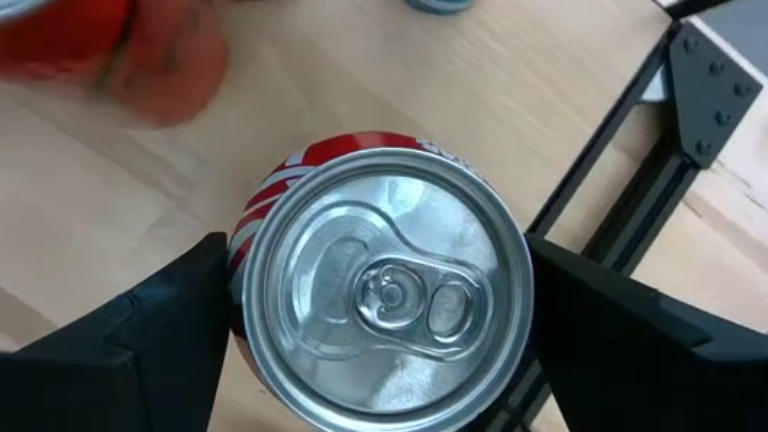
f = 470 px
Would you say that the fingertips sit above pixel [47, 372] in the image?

yes

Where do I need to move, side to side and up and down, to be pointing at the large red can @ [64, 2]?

2.4 inches to the left; 2.2 inches up

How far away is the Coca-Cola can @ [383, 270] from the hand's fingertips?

0.9 inches

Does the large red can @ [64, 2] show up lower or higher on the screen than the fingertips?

higher

